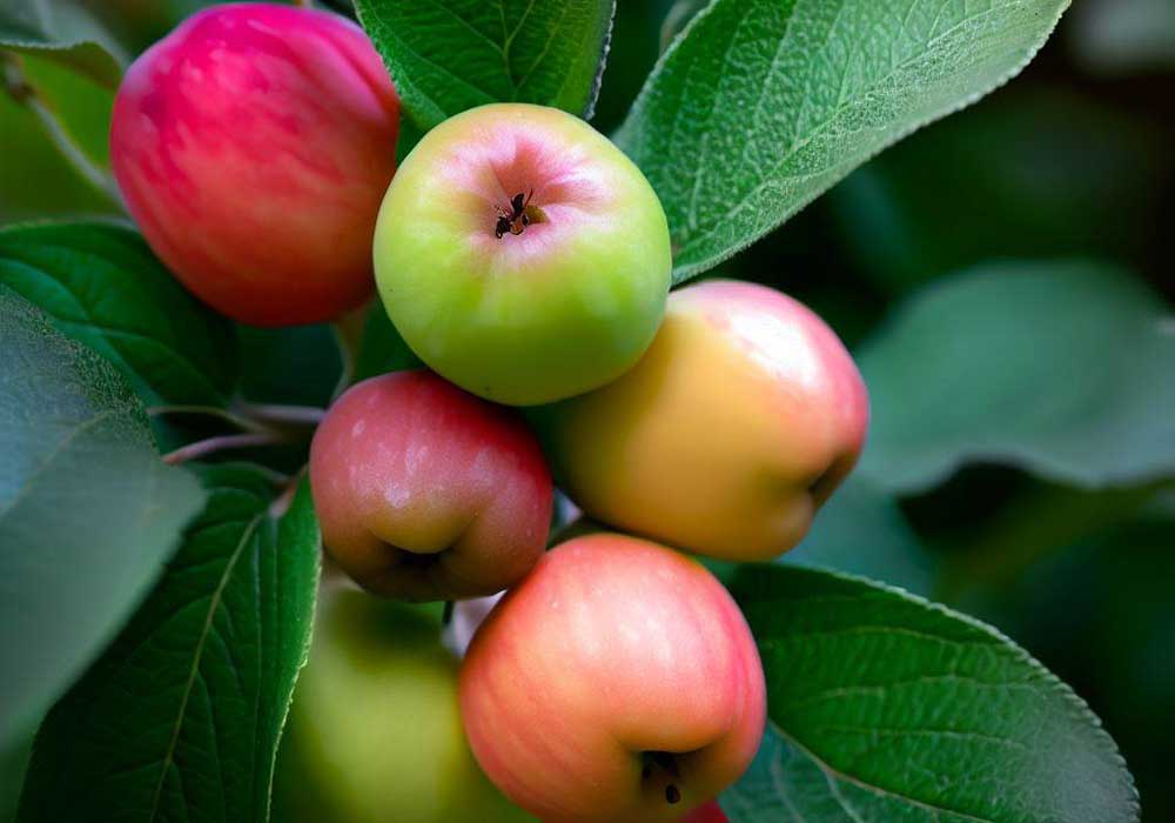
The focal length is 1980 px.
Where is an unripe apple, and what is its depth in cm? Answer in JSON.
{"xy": [718, 427], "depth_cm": 31.8}
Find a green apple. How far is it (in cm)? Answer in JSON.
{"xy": [522, 254], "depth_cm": 28.8}
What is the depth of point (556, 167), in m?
0.299
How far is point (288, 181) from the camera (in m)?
0.317
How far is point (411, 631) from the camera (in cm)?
33.8
